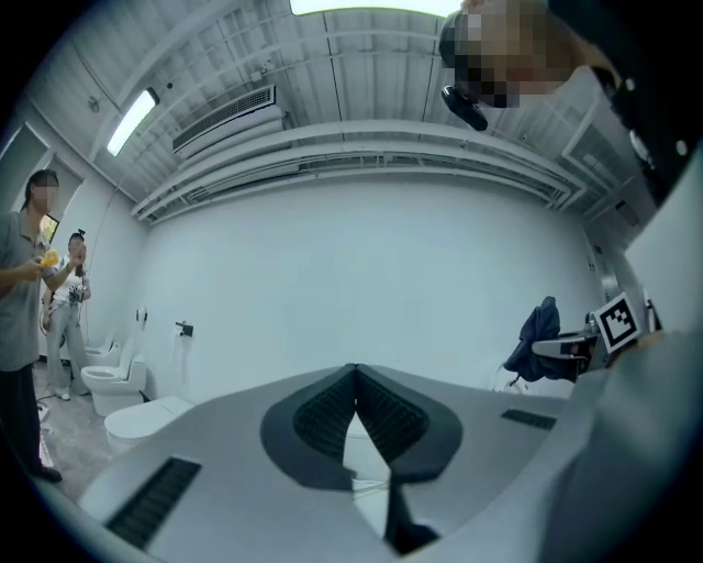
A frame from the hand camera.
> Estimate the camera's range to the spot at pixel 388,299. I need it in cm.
101.8 cm
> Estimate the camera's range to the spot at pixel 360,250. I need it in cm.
114.4 cm
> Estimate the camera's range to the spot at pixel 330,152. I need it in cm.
108.8 cm
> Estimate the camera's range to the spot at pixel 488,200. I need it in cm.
118.3 cm
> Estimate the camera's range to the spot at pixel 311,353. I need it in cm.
96.2 cm
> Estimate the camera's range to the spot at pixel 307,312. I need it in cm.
104.6 cm
